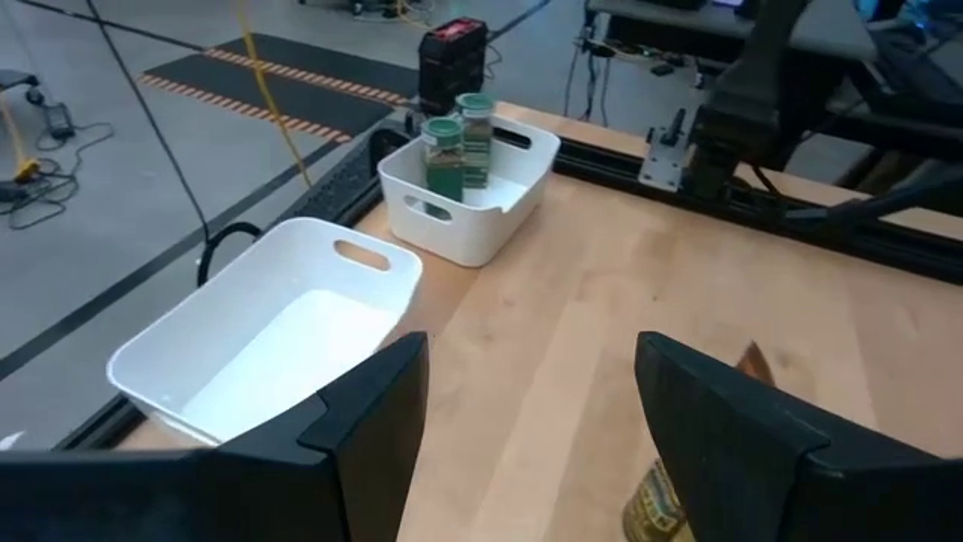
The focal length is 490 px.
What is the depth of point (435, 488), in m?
0.343
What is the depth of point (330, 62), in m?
3.142
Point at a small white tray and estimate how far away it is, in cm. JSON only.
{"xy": [289, 318], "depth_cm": 44.1}
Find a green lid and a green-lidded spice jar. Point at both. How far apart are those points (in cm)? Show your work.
Green lid: at (443, 128), depth ≈ 51.4 cm
Green-lidded spice jar: at (476, 106), depth ≈ 56.1 cm
Gap in the image plane ≈ 5.3 cm
Depth gap = 56.1 - 51.4 = 4.7 cm
Distance = √(gap in the image plane² + depth gap²) = √(5.3² + 4.7²) = 7.1 cm
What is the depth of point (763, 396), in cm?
7.3
